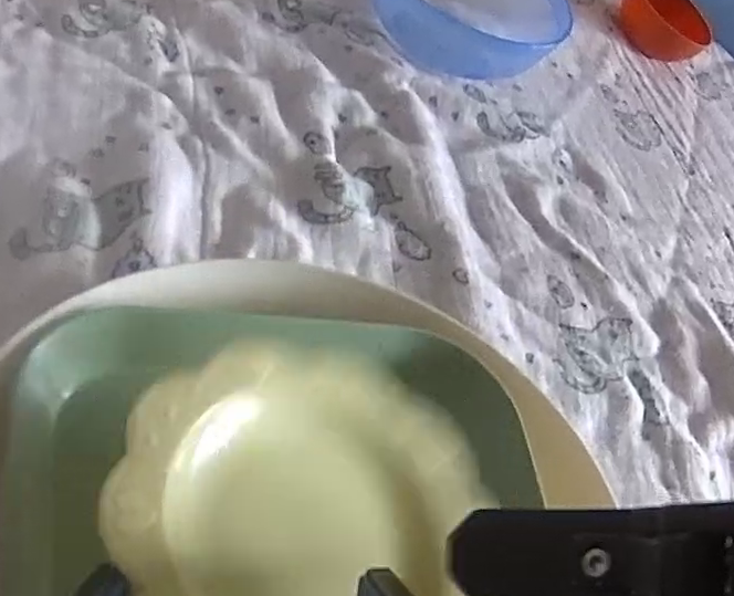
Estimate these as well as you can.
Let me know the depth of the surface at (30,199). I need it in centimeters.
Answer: 25.0 centimeters
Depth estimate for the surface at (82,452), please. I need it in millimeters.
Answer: 194 millimeters
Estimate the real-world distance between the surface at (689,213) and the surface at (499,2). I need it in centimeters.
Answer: 15.3 centimeters
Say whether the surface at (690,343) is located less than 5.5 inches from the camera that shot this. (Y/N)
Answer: N
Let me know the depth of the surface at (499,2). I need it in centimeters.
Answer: 43.2 centimeters
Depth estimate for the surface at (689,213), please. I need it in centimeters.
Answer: 39.0 centimeters
